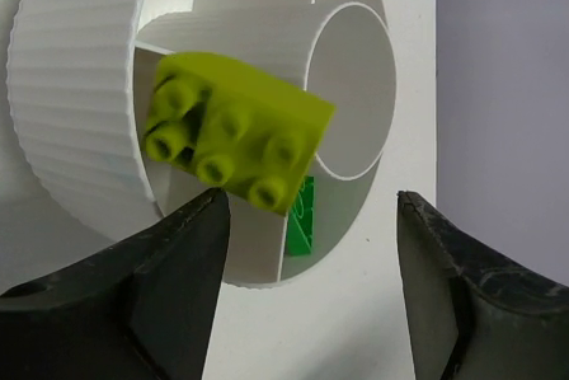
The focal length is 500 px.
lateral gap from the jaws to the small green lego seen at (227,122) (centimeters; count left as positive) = +2.2
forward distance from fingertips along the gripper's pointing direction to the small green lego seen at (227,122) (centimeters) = 0.9
